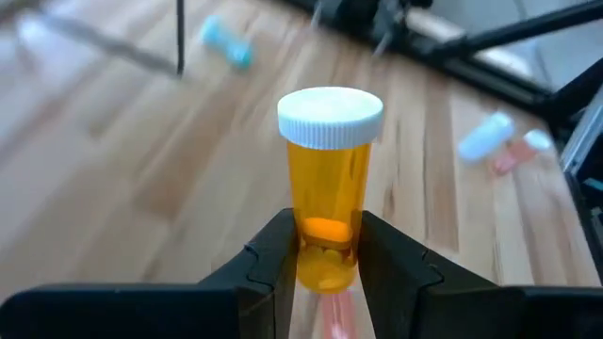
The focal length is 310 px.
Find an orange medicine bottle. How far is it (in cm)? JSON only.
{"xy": [330, 116], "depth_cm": 7.4}
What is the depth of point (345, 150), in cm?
7.6
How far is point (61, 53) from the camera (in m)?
0.299
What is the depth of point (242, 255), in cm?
7.1
